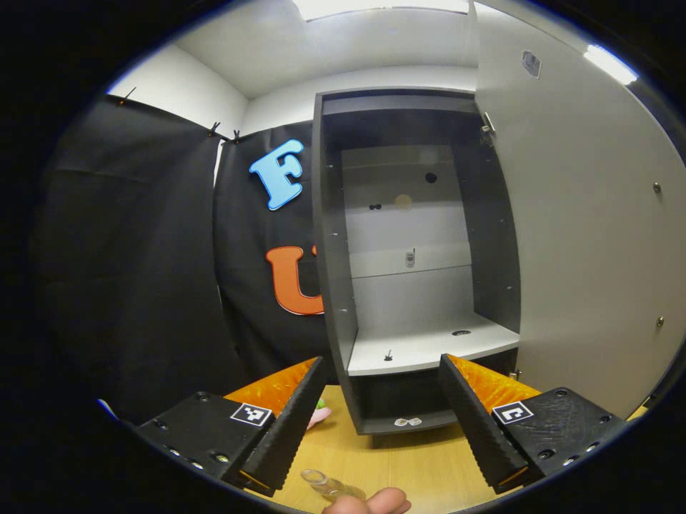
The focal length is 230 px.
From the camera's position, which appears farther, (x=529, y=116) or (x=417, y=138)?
(x=417, y=138)

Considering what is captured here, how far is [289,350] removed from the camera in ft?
2.65

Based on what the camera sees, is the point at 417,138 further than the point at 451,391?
Yes

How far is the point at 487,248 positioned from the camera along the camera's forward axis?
0.45 metres

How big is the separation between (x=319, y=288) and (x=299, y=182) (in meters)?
0.47

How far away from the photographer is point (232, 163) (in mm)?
883

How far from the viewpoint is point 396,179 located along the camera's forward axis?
0.59 meters

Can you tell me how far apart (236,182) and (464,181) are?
0.88 m

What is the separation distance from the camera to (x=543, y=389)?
20.3 centimetres

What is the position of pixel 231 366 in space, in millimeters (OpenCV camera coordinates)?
(-492, 505, 776)

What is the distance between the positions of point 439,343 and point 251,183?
0.93m

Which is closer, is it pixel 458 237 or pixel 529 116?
pixel 529 116

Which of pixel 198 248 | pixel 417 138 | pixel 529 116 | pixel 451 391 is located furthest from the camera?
pixel 198 248

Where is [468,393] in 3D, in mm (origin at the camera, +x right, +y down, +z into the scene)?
(57, 77, 80)

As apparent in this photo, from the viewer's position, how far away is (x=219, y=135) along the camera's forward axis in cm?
81.5

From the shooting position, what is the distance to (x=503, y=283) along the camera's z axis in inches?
15.17

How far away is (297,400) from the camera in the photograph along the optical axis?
92 millimetres

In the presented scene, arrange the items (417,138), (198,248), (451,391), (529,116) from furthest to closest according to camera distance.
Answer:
(198,248)
(417,138)
(529,116)
(451,391)

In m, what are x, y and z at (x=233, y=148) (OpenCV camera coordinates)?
(-0.552, -0.576, 0.887)

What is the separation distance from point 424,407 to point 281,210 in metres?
0.85

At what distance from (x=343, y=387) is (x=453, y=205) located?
57.2cm

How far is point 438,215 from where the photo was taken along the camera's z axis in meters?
0.57

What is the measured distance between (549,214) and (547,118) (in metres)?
0.17
